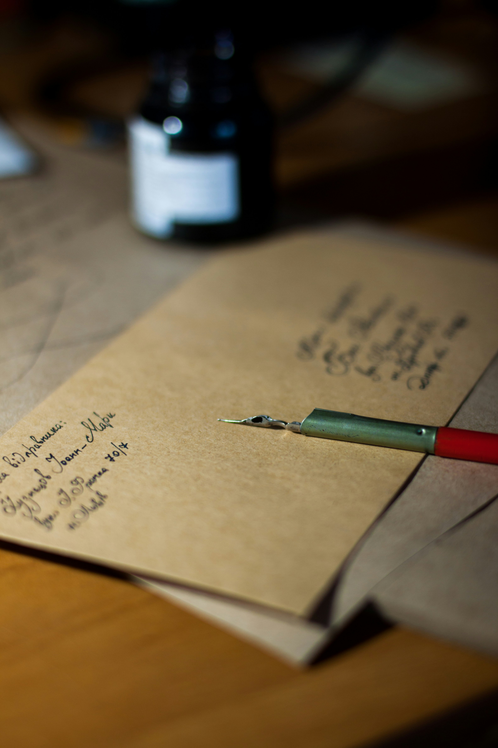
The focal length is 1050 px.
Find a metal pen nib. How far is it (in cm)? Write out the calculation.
Pixel: (266, 423)
Edge pixels: (218, 418), (300, 426)
Apparent size = √((300 - 218)² + (426 - 418)²) = 82 px
True size ≈ 2.4 cm
Depth = focal length · true size / apparent size = 1050 · 2.4 / 82 = 30.7 cm
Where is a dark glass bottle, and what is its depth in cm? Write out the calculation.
Pixel: (203, 145)
Edge pixels: (200, 241), (207, 31)
Apparent size = √((207 - 200)² + (241 - 31)²) = 210 px
True size ≈ 7.6 cm
Depth = focal length · true size / apparent size = 1050 · 7.6 / 210 = 38.0 cm
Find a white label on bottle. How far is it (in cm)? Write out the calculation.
Pixel: (179, 182)
Edge pixels: (131, 156), (237, 215)
Apparent size = √((237 - 131)² + (215 - 156)²) = 121 px
True size ≈ 4.4 cm
Depth = focal length · true size / apparent size = 1050 · 4.4 / 121 = 38.2 cm
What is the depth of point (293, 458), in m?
0.294
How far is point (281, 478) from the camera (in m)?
0.289
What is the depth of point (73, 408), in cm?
31.2
